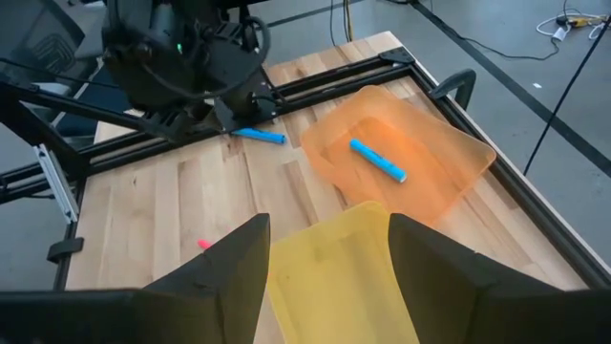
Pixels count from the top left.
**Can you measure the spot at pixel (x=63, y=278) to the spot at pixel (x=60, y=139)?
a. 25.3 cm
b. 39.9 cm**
a

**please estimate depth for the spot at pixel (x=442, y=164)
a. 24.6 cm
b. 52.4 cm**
b

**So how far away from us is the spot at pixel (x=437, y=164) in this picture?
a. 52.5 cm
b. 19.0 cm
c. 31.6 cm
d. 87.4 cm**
a

